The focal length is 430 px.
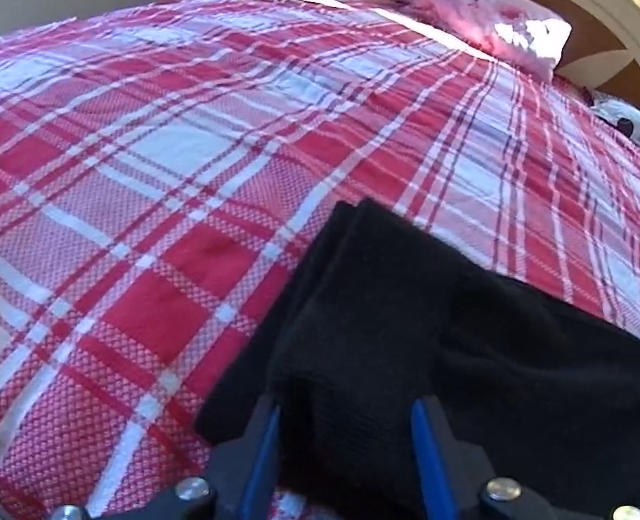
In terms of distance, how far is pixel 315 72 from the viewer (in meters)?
0.398

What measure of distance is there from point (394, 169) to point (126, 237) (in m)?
0.186

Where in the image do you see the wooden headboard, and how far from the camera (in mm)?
(605, 1), 1240 mm

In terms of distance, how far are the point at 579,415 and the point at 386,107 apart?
31.6cm

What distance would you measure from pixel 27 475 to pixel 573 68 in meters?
2.002

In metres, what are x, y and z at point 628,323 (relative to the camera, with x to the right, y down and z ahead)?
(0.230, 0.043, 0.260)

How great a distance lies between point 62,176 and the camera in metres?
0.188

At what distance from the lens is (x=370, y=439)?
116 millimetres

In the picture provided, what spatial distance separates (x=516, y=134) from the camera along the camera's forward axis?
0.477m

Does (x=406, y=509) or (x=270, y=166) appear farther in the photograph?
(x=270, y=166)

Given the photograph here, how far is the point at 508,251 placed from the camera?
26.3cm

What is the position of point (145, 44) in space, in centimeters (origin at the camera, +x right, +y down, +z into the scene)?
(-16.0, -19.9, 33.5)

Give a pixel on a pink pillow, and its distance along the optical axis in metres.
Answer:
[490, 13], 1.113 metres

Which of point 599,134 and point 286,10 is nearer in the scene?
point 286,10

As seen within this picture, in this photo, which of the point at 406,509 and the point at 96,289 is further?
the point at 96,289

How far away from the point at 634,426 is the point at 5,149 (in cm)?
36.4

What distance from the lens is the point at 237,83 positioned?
31.5 cm

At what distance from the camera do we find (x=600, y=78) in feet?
4.705

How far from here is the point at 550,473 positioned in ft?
0.440
